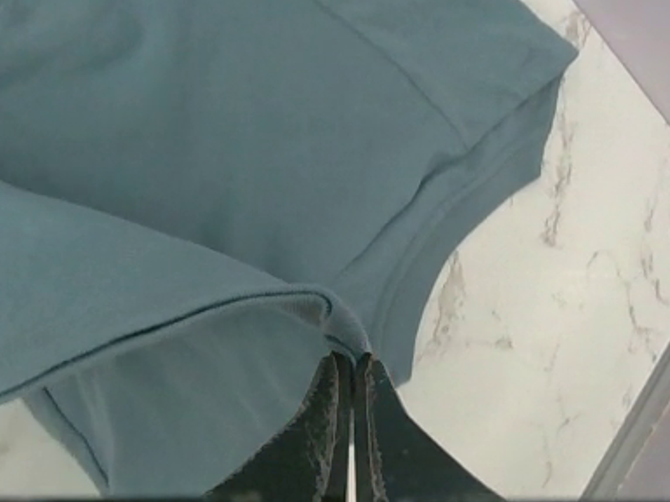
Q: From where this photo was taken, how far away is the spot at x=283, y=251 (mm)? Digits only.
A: 350
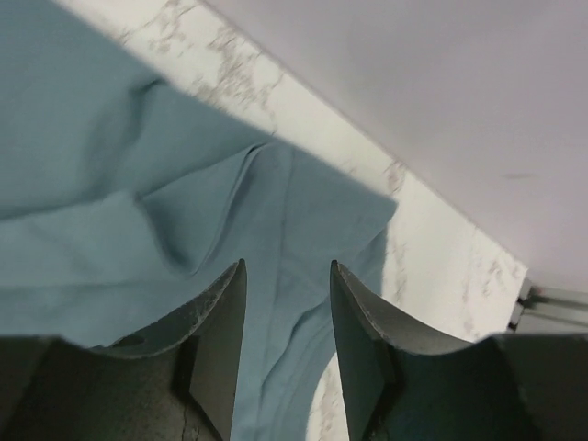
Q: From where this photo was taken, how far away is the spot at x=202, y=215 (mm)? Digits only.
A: 236
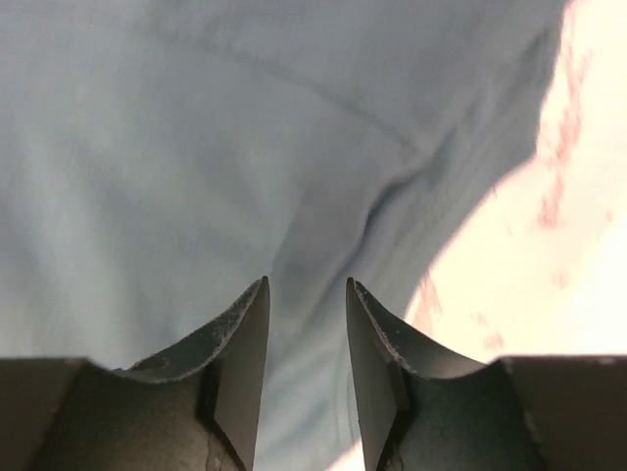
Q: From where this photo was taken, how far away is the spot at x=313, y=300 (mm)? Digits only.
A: 177
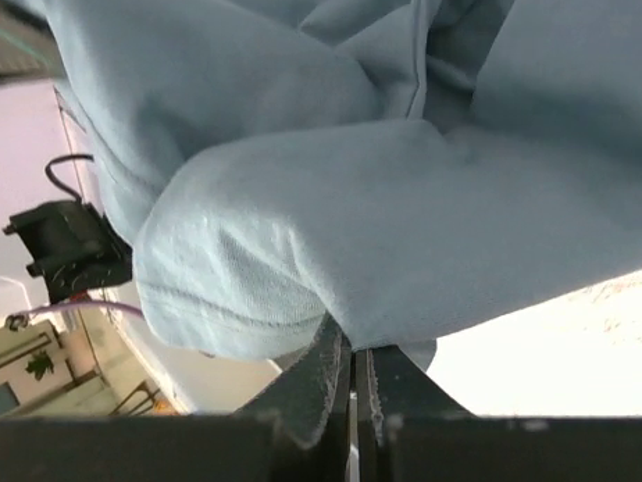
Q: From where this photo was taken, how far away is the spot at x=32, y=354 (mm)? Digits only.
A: 5467
